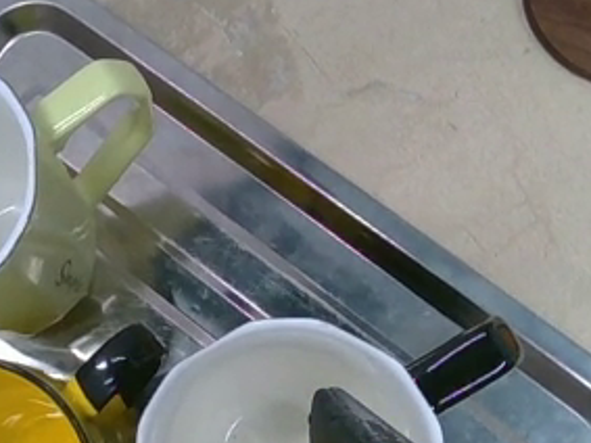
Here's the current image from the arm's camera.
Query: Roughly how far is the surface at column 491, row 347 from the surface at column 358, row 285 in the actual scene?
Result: 10.7 cm
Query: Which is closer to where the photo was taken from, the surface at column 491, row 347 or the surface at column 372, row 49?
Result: the surface at column 491, row 347
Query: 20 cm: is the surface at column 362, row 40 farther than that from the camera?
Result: yep
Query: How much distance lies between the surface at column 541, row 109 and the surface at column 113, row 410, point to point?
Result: 21.8 cm
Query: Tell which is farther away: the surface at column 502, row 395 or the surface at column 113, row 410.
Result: the surface at column 502, row 395
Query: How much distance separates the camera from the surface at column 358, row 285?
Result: 34.1 cm
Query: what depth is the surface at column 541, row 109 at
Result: 36.1 cm
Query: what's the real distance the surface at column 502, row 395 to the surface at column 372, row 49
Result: 15.6 cm
